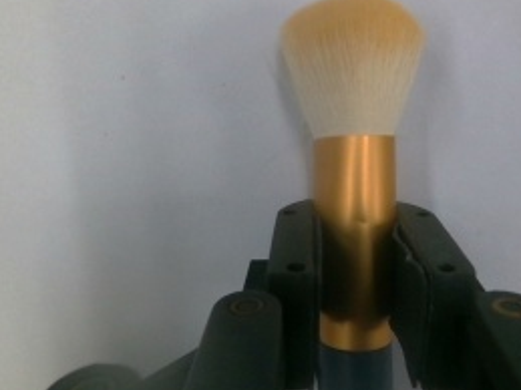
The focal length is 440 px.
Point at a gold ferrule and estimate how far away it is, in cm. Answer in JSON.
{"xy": [353, 157], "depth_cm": 8.0}
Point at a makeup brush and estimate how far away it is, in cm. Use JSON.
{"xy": [353, 35], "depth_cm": 6.9}
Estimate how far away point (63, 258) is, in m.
0.113
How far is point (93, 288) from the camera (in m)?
0.113
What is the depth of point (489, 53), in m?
0.106
